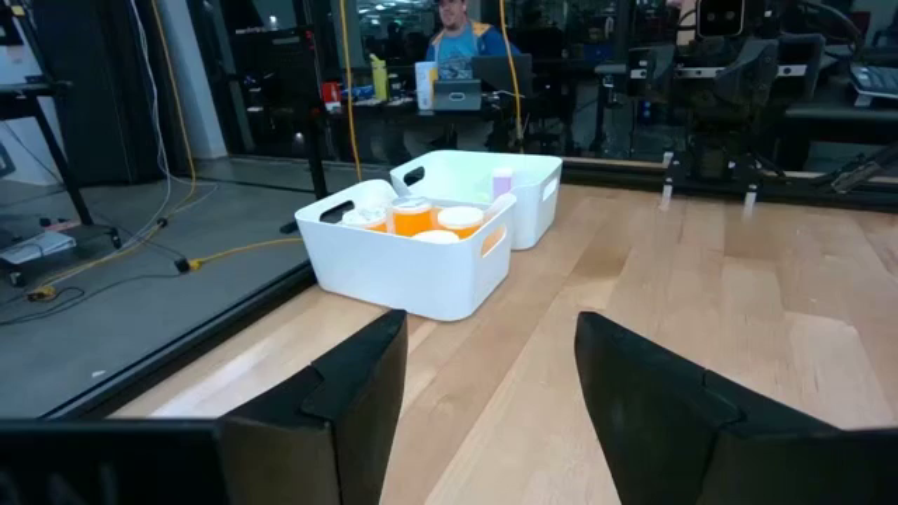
Hey, is the white cap at (456, 218) within 50 cm of your fingertips right now? Reply YES or NO. Answer: YES.
